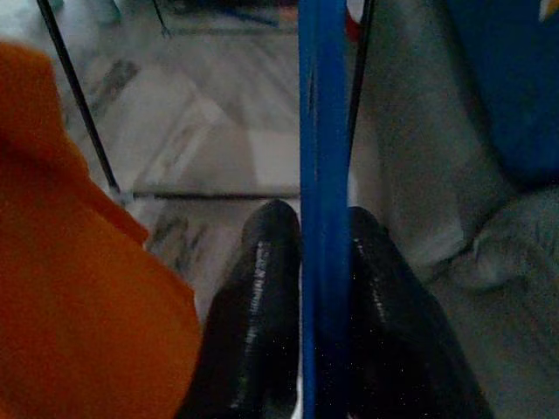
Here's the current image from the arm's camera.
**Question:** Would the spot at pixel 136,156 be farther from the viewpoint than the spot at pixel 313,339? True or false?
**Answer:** True.

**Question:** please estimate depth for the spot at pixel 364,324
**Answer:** 2.4 inches.

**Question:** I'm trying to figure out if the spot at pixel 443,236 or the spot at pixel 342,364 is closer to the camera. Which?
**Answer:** The spot at pixel 342,364.

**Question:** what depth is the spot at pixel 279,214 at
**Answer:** 3.2 inches.

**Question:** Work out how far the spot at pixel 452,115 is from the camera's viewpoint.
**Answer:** 15.6 inches.

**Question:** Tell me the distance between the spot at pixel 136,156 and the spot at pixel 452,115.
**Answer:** 29.7 inches.

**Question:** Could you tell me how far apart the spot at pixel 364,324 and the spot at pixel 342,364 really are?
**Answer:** 0.4 inches.

